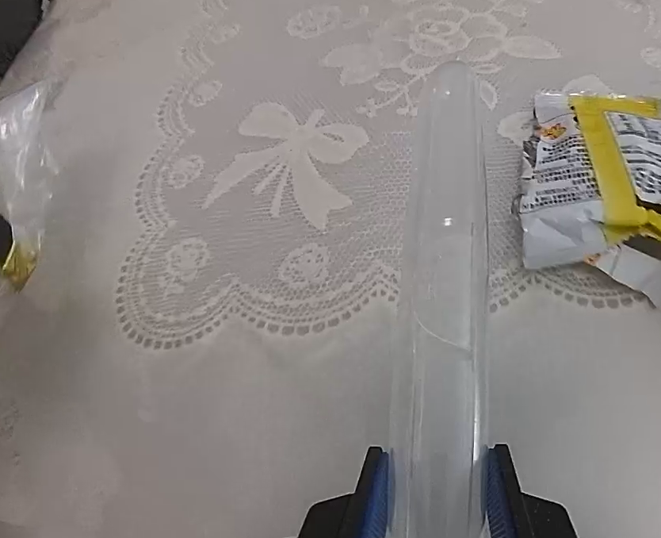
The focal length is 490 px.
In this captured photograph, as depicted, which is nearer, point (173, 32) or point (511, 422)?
point (511, 422)

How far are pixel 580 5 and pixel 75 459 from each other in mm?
358

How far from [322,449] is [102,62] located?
0.32 m

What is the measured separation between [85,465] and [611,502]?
0.21m

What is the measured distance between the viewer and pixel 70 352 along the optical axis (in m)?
0.21

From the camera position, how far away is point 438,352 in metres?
0.13

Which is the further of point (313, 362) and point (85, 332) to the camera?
point (85, 332)

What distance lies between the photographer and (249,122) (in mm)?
242

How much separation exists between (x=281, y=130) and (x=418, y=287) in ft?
0.43

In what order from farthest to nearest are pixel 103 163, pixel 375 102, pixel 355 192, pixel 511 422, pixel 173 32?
1. pixel 173 32
2. pixel 103 163
3. pixel 375 102
4. pixel 355 192
5. pixel 511 422

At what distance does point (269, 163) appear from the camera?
226 mm

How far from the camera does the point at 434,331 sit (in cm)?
13.0

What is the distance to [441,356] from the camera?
12.7 centimetres

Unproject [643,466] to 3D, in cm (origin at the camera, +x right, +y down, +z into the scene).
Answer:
(10.7, 6.7, 13.3)

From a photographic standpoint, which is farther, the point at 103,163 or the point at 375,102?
the point at 103,163

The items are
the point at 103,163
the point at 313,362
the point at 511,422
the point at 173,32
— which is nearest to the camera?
the point at 511,422

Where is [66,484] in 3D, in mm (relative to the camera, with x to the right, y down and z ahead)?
(-127, 89, 185)

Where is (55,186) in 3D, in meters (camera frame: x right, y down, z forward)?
(-0.173, -0.056, 0.267)

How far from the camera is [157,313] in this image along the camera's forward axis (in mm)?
206

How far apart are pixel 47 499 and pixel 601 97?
1.049 feet

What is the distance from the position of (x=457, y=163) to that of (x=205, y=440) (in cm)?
13.5

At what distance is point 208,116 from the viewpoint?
0.25m

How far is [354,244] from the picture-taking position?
0.642ft
